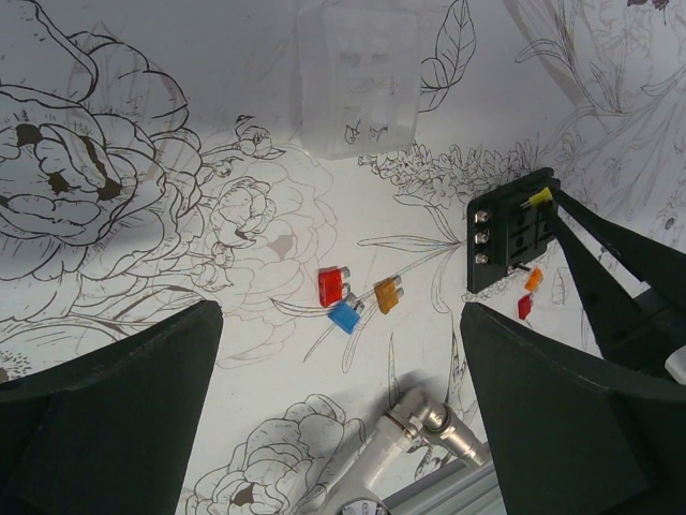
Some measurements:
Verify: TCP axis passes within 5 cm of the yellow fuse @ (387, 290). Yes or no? no
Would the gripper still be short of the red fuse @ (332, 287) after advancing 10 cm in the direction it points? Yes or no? no
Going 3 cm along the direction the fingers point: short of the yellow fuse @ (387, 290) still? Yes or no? yes
